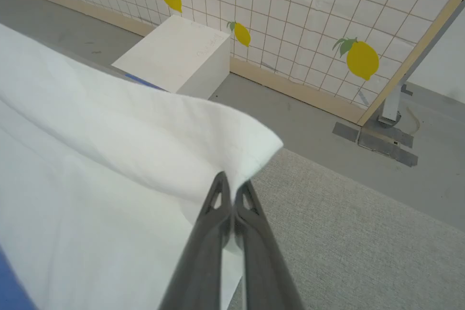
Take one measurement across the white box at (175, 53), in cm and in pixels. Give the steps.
Actual span ≈ 30.0 cm
Opposite edges: (140, 40), (228, 73)
Span in the image = √((228 − 140)² + (73 − 40)²) = 94 px
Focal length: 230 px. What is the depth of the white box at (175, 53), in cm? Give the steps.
Depth = focal length × actual span / span in the image = 230 × 30.0 / 94 = 73.4 cm
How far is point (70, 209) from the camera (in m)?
0.209
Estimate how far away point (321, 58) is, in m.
0.633
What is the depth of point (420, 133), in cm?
71.4
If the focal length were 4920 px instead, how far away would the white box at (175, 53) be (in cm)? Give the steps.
Depth = focal length × actual span / span in the image = 4920 × 30.0 / 94 = 1570.2 cm
